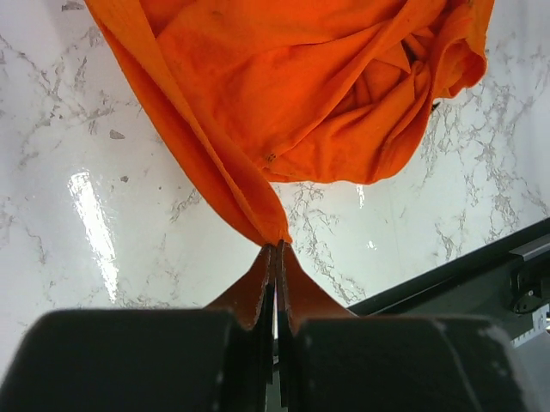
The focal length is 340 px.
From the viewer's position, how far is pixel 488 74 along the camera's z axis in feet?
1.263

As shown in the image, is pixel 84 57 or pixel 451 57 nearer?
pixel 84 57

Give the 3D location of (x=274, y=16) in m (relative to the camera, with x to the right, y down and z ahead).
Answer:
(-0.004, -0.147, 0.257)

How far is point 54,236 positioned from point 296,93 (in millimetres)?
217

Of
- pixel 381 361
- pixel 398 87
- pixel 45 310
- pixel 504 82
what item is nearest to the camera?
pixel 381 361

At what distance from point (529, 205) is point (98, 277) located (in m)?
0.510

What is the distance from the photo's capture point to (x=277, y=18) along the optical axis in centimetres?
25.7

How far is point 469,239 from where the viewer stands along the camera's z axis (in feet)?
1.339

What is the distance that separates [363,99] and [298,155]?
8.4 centimetres

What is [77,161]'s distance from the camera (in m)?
0.248

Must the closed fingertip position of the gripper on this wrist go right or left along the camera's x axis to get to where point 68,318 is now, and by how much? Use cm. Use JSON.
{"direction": "left", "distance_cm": 2.0}

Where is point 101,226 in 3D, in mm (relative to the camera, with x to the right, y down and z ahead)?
(-138, 15, 259)

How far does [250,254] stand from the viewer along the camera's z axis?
307 millimetres

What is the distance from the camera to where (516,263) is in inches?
17.34

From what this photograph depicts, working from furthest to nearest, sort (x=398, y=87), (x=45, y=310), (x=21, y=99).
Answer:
(x=398, y=87) > (x=45, y=310) > (x=21, y=99)

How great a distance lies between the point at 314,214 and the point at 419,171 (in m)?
0.134

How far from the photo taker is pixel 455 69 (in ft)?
1.096

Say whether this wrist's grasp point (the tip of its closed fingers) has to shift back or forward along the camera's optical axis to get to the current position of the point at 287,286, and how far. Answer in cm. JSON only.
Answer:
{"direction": "back", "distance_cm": 5.7}

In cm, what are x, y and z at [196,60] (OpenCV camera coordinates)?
(-6.2, -10.9, 24.8)

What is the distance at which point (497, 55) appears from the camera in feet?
1.265

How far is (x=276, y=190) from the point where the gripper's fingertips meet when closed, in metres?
0.162

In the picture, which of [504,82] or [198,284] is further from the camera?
[504,82]

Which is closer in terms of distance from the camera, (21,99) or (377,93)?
(21,99)

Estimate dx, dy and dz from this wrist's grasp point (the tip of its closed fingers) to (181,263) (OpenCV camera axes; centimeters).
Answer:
(-8.2, 2.9, 13.6)

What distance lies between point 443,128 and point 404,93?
9.7cm

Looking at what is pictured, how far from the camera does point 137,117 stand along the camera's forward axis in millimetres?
259

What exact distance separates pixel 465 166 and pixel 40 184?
418 mm
